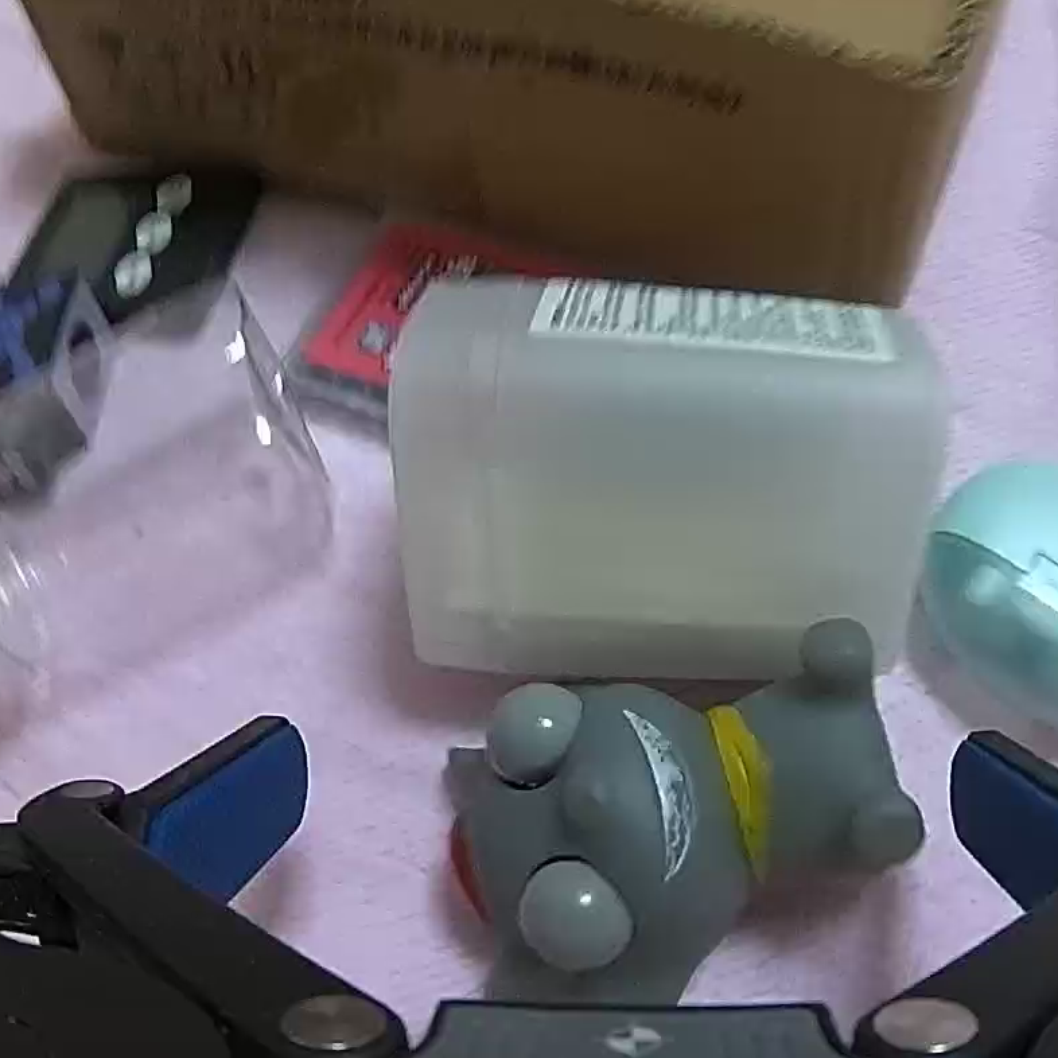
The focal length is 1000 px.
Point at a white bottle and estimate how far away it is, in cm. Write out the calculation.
Location: (640, 479)
Edges: (396, 473), (936, 489)
Span in the image = sqrt((936 - 396)^2 + (489 - 473)^2) = 540 px
Actual span: about 7.9 cm
Depth = focal length * actual span / span in the image = 1000 * 7.9 / 540 = 14.6 cm
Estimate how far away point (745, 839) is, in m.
0.140
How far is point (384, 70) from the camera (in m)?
0.197
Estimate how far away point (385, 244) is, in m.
0.227
